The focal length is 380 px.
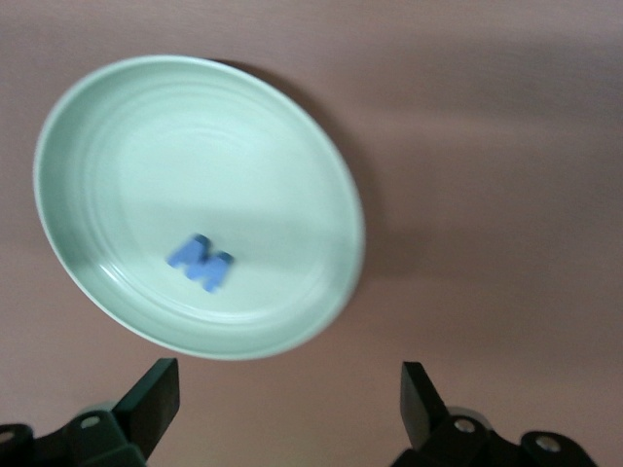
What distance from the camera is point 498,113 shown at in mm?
203

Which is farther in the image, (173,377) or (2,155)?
(2,155)

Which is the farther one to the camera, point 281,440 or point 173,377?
point 281,440

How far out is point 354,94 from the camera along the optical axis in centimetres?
20.7

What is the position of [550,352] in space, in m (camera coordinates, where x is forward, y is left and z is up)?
(0.272, -0.172, -0.084)

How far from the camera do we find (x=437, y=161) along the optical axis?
0.218 meters

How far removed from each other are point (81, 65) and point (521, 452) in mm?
272

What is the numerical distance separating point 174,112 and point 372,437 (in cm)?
30.9

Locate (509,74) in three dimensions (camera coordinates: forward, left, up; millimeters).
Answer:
(194, -101, 85)

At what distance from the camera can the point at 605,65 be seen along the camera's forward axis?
188mm

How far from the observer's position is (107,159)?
0.771 ft

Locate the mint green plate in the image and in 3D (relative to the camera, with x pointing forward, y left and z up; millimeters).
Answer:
[195, 147], at (227, 72, 54)

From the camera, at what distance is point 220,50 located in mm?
204

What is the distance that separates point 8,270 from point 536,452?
0.358 metres

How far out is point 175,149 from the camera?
229 mm

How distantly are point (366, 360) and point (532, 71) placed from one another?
0.220 metres

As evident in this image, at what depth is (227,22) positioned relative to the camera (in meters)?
0.197
